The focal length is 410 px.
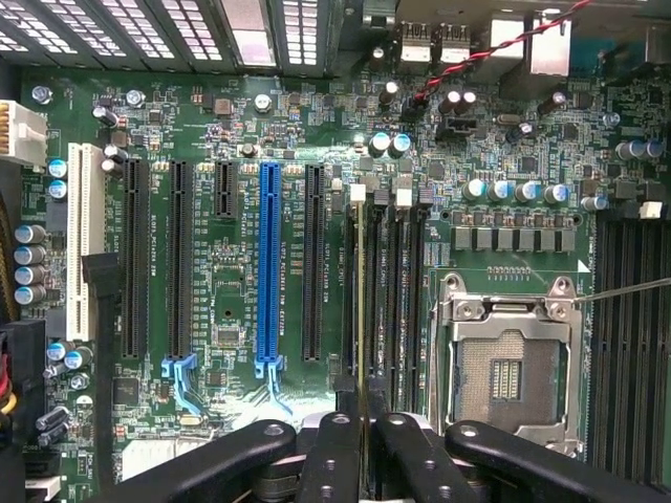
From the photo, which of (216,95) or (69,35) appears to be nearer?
(69,35)

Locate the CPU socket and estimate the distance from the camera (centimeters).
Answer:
[505, 362], 20.1 centimeters

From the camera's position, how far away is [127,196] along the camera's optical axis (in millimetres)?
184

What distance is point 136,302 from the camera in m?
0.186

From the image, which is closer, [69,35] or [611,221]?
[69,35]

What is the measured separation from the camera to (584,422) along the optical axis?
0.674ft

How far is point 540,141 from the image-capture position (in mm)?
202

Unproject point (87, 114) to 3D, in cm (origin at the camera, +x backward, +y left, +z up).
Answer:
(-19.0, 11.5, 6.6)

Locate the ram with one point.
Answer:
(362, 304)

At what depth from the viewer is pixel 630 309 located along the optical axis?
0.669 feet

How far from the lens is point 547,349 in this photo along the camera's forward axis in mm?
202

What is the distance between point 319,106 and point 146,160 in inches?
3.34

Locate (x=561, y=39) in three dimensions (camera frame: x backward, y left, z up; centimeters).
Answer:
(-17.2, -9.6, 9.1)

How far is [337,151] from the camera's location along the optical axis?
19.7 centimetres

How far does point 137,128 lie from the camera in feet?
0.628

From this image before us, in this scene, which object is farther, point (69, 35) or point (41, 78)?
point (41, 78)

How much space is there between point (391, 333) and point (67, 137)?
177 millimetres

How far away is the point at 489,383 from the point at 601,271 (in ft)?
0.256

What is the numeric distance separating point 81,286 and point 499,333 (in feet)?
0.629
